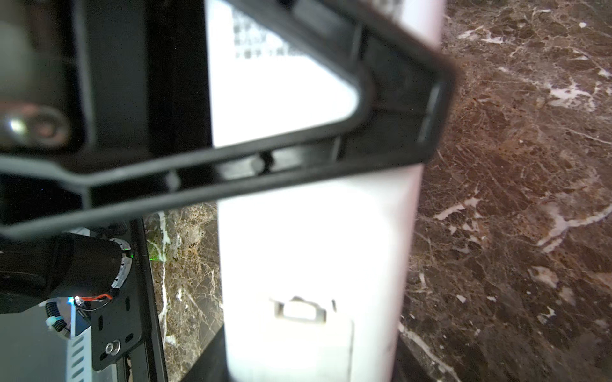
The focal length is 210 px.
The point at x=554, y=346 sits 14.6 centimetres from the camera.
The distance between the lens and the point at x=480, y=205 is 18.8 centimetres.
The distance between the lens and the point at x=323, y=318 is 5.2 centimetres.
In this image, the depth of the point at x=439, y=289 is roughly 17.6 centimetres.
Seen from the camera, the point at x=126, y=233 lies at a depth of 28.6 centimetres.
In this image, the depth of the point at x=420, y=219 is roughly 19.8 centimetres.
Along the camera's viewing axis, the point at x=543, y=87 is 20.6 centimetres out.
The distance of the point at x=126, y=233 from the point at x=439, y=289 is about 36.7 centimetres.
